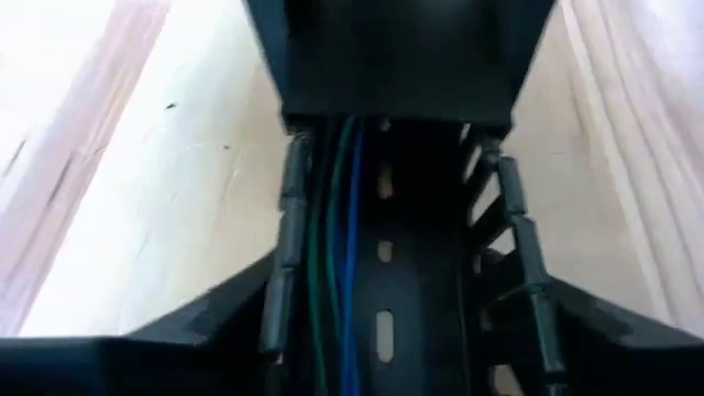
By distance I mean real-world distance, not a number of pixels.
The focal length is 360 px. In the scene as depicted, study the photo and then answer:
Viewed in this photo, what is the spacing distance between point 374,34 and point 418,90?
0.021 meters

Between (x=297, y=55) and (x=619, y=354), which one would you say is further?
(x=297, y=55)

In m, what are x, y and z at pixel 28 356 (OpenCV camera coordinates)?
(-0.032, 0.015, 0.035)

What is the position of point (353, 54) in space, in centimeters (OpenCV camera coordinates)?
(0.0, -4.0, 9.7)

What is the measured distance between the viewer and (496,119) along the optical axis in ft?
0.300

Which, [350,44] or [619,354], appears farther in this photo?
[350,44]

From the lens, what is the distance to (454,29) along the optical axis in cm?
9.9

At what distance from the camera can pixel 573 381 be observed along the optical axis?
6.7 centimetres

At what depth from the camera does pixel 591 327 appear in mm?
62

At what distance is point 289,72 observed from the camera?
0.308 feet

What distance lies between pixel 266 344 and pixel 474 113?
0.074 m

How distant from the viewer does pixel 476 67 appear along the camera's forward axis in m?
0.096

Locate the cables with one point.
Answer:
(331, 242)

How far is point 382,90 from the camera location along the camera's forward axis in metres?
0.094

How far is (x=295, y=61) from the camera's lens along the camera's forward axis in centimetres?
9.5

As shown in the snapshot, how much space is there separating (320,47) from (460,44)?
38mm

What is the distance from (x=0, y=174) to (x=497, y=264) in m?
0.166
